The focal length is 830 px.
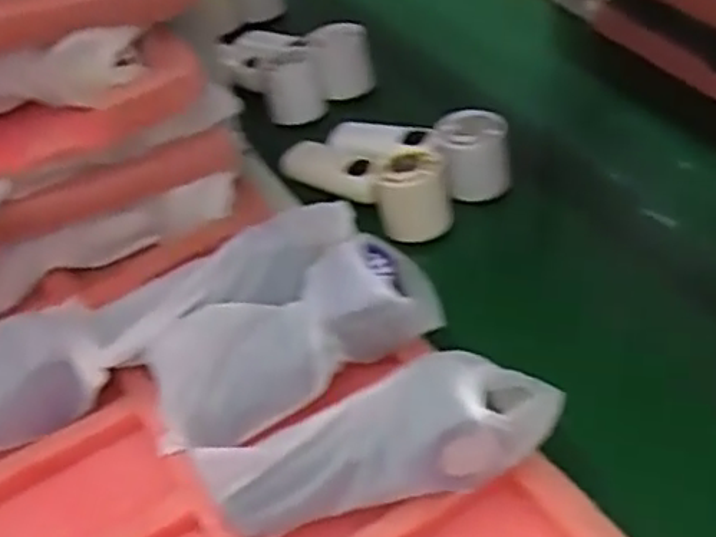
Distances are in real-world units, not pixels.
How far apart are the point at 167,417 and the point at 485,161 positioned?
0.32 m

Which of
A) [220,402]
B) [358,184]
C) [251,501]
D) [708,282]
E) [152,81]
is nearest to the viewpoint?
[251,501]

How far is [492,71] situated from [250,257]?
0.46m

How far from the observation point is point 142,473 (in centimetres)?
48.5

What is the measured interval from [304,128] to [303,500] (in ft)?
1.47

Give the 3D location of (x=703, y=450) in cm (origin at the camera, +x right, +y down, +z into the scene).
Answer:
(23.0, 12.1, 54.0)

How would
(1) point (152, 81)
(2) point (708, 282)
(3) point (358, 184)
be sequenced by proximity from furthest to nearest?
(3) point (358, 184), (2) point (708, 282), (1) point (152, 81)

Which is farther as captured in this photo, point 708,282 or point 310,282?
point 708,282

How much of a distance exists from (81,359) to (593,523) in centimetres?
30.8

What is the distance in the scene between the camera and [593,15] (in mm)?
890

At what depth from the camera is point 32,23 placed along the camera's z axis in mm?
520

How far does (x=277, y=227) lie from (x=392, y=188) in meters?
0.12

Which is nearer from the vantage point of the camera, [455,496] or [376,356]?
[455,496]

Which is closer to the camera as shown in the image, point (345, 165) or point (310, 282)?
point (310, 282)

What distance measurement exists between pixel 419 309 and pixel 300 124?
1.047ft

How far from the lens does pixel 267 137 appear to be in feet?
2.63

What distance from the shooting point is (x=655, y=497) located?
1.768ft

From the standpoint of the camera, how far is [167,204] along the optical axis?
63.3 centimetres

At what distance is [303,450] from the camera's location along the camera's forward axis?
0.44m

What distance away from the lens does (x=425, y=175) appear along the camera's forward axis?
2.012ft

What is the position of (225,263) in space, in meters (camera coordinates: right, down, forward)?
(-0.085, -0.003, 0.534)

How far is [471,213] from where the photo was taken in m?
0.69

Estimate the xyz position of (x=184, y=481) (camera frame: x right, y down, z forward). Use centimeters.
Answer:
(-9.9, 12.1, 47.5)
